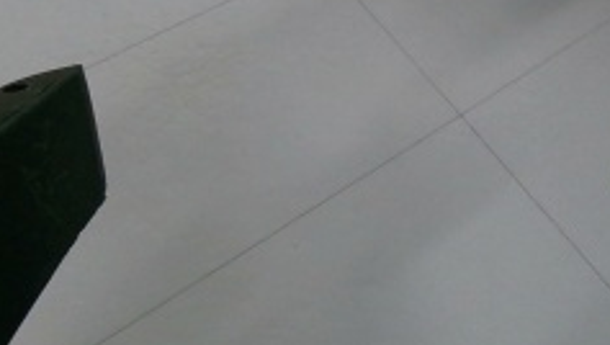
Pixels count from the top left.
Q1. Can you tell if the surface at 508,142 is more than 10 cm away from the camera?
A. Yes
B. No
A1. A.

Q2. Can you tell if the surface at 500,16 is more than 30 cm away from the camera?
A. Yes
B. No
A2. B.

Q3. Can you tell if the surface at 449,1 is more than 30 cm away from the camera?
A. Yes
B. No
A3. B.

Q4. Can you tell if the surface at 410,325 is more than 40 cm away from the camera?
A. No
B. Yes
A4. A.

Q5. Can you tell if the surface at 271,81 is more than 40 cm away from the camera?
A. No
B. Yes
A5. A.

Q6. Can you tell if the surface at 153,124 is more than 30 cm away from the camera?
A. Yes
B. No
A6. B.

